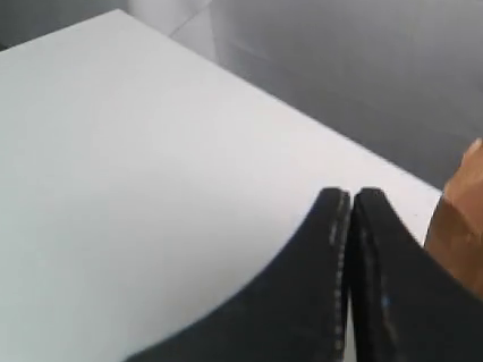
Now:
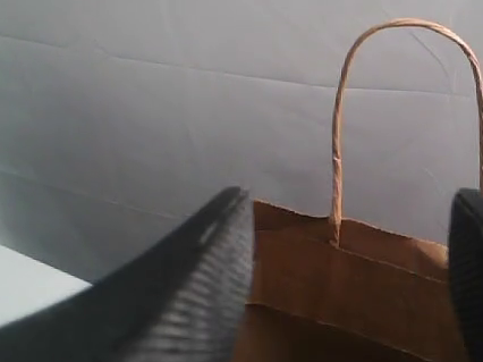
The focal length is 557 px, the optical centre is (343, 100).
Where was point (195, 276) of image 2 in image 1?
on the gripper
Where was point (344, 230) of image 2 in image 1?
out of view
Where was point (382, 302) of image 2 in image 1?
out of view
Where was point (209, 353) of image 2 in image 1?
on the gripper
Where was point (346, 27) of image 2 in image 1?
out of view
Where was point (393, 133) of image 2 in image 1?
out of view
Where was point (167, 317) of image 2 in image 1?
on the gripper
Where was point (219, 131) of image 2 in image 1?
[442, 43]
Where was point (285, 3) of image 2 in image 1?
out of view
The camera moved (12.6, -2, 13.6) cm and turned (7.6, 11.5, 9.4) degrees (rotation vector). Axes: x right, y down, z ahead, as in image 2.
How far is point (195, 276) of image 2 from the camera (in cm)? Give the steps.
Same point in image 1: it moves with the camera, so can't triangulate
Estimated depth ≈ 8.2 cm
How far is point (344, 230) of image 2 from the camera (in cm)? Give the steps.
Same point in image 1: out of view, so can't triangulate
Estimated depth ≈ 25.7 cm
